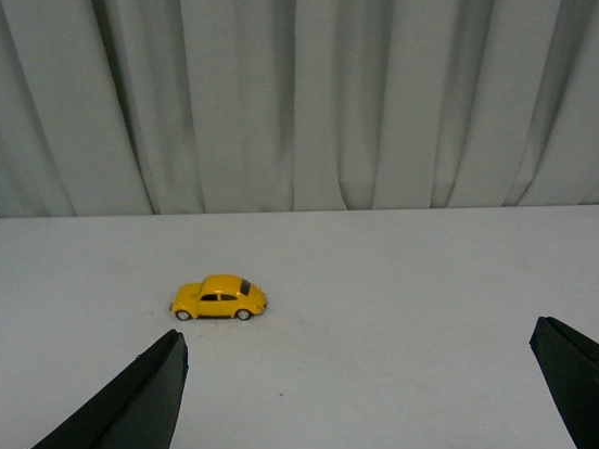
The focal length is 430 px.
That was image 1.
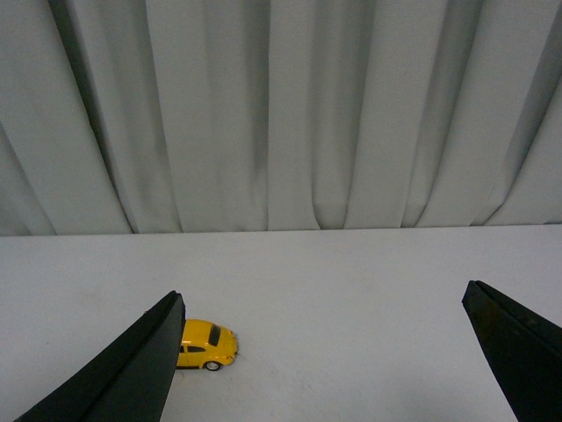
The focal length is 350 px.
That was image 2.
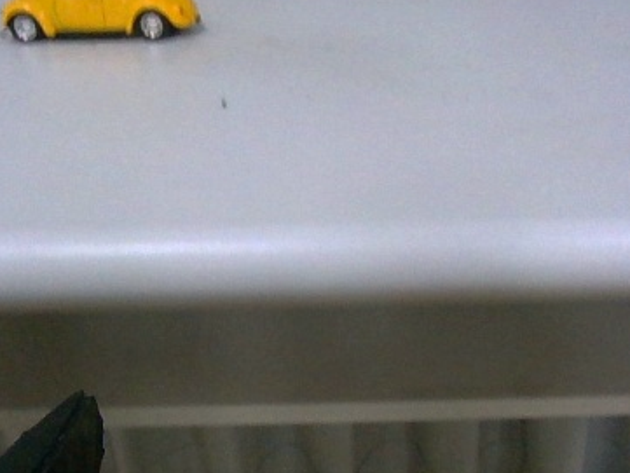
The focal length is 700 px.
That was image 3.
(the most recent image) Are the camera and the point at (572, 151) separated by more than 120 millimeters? yes
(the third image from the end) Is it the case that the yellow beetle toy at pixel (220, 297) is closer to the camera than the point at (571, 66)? yes
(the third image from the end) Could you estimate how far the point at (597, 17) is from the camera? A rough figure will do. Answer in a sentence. The point at (597, 17) is at a depth of 521 millimeters.
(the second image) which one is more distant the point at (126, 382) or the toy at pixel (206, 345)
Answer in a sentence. Comparing the point at (126, 382) with the toy at pixel (206, 345), the object at greater depth is the toy at pixel (206, 345).
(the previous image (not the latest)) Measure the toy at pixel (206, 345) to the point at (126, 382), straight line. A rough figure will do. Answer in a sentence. The point at (126, 382) lies at a distance from the toy at pixel (206, 345) of about 293 millimeters.
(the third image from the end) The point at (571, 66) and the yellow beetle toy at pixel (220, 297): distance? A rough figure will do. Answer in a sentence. The distance from the point at (571, 66) to the yellow beetle toy at pixel (220, 297) is 532 millimeters.
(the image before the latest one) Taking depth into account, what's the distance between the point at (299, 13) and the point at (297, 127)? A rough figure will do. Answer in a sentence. The distance of the point at (299, 13) from the point at (297, 127) is about 140 millimeters.
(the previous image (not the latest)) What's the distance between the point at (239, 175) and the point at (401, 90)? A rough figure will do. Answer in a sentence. Measured point to point, the point at (239, 175) and the point at (401, 90) are 260 millimeters apart.
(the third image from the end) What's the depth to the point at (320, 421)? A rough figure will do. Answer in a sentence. By my estimate, the point at (320, 421) is 373 millimeters from the camera.
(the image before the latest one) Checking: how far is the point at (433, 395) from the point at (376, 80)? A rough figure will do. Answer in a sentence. The point at (376, 80) lies at a distance from the point at (433, 395) of about 374 millimeters.
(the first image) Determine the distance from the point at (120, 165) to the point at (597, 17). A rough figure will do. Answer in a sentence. The point at (120, 165) and the point at (597, 17) are 650 millimeters apart.
